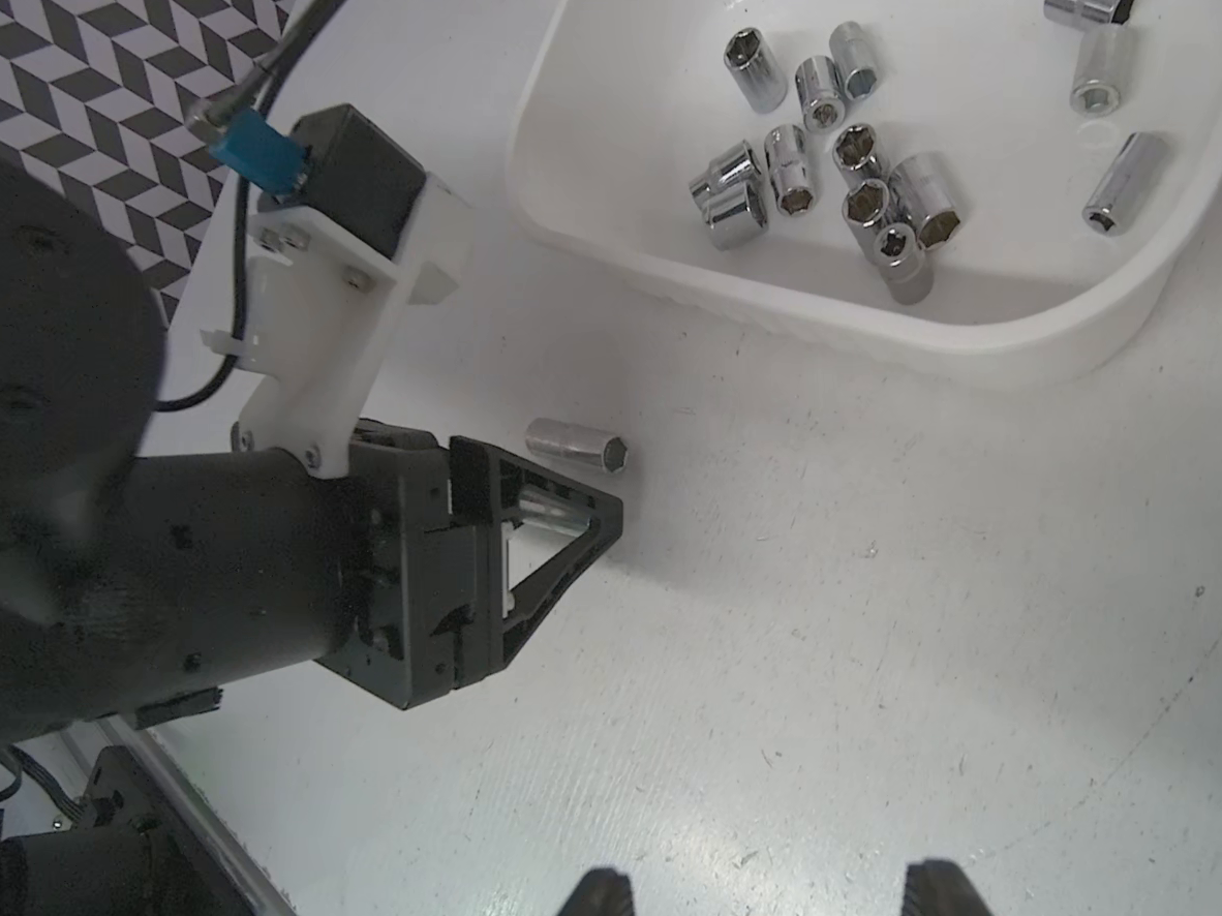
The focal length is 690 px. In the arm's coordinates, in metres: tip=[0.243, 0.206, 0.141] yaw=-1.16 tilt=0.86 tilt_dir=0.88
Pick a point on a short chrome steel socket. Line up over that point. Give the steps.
Short chrome steel socket: at (751, 58)
Spot straight below the gripper: (924, 787)
Gap right in the image ~ -0.043 m
Gap up in the image ~ 0.249 m
Image right, in the arm's axes = (cos(yaw), sin(yaw)) = (cos(-1.16), sin(-1.16)) = (0.399, -0.917)
Image up, in the arm's axes = (-sin(yaw), cos(yaw)) = (0.917, 0.399)
Move = gap right * image right + gap up * image up = -0.043 * (0.399, -0.917) + 0.249 * (0.917, 0.399) = (0.211, 0.139) m
Target = tip + move = (0.243, 0.206) + (0.211, 0.139) = (0.454, 0.345) m
Distance to move = sqrt(0.211**2 + 0.139**2) = 0.253 m
Already lined up (within 0.02 m)? 0.253 >= 0.02, so no
